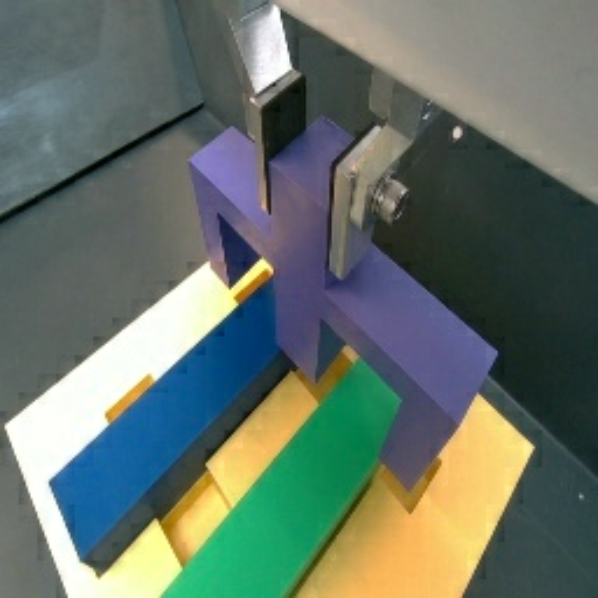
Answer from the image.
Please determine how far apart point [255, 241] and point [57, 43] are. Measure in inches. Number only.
15.3
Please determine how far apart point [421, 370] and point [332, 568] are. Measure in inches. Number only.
4.0
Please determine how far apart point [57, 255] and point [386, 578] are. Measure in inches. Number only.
14.1
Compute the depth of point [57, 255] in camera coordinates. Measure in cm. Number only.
35.9
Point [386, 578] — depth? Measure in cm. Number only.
18.6
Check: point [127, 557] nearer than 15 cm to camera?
no
